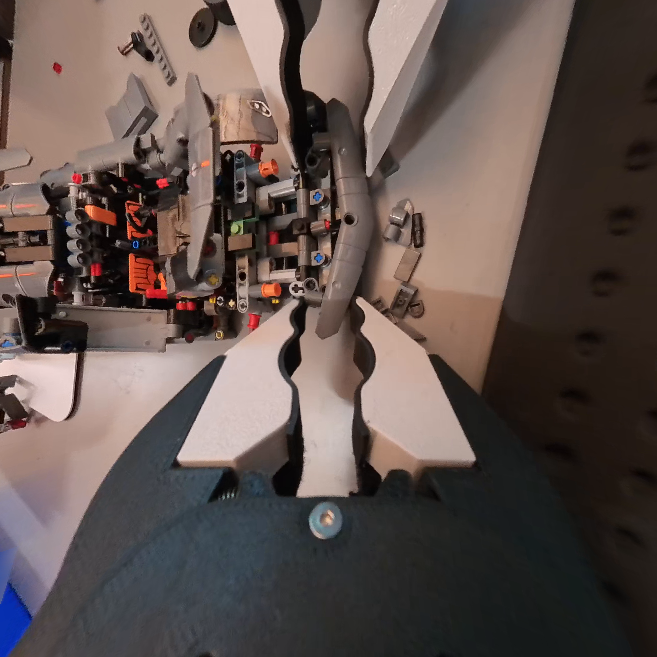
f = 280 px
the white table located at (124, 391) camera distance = 234 mm
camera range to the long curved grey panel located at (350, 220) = 136 mm
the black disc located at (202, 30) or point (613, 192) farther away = The black disc located at (202, 30)
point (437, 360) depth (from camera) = 92 mm
